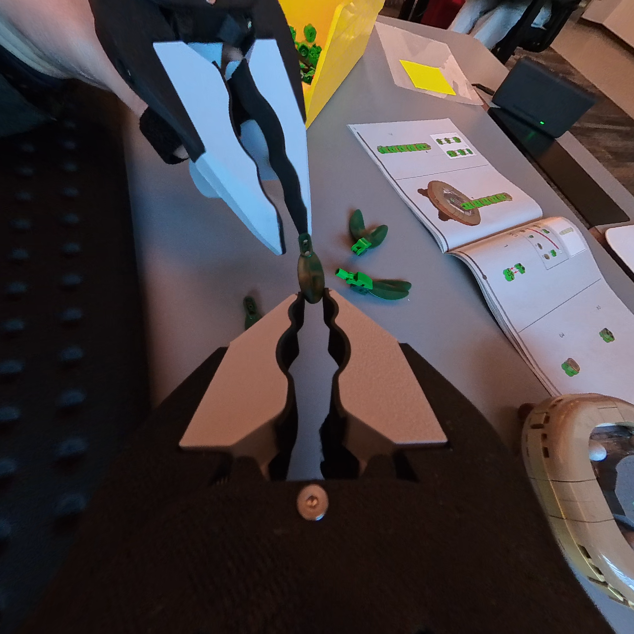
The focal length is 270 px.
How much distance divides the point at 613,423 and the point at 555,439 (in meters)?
0.049

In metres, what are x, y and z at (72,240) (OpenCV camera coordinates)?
(-0.142, -0.044, 0.155)

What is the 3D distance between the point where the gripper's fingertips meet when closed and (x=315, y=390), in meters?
0.064

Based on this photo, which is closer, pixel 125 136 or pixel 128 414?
pixel 128 414

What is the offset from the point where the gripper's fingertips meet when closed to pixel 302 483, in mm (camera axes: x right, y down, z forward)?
(-1, 46, -100)

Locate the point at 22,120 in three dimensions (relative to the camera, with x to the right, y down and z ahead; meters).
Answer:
(-0.187, -0.125, 0.170)

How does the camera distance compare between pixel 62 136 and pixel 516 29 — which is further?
pixel 516 29

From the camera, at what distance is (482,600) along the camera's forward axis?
0.129ft

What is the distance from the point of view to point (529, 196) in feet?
1.079

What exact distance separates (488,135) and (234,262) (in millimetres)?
432

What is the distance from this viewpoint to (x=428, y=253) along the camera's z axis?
0.253 metres

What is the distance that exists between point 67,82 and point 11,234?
131 mm

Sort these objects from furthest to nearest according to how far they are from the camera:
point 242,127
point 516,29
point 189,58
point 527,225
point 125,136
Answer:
point 516,29 → point 527,225 → point 125,136 → point 242,127 → point 189,58

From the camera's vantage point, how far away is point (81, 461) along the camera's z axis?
0.375 feet

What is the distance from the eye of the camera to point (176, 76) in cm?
11.4

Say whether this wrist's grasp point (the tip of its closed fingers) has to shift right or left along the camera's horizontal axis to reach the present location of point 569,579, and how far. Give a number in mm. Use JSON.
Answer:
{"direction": "right", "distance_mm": 44}

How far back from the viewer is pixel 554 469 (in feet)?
0.446

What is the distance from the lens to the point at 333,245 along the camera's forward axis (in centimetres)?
23.1

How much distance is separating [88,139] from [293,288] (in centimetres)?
17.8

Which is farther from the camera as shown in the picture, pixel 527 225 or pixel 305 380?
pixel 527 225

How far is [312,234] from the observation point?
0.230 metres

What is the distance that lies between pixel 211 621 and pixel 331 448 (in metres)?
0.129

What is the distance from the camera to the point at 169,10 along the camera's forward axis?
0.364 ft

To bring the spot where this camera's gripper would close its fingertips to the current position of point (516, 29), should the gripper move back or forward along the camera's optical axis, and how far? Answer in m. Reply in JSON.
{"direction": "forward", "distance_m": 1.487}

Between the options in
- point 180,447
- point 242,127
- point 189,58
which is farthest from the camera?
point 242,127

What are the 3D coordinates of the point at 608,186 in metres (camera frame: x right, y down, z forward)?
(0.451, -0.203, 0.412)

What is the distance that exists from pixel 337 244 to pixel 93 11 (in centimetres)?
17.5
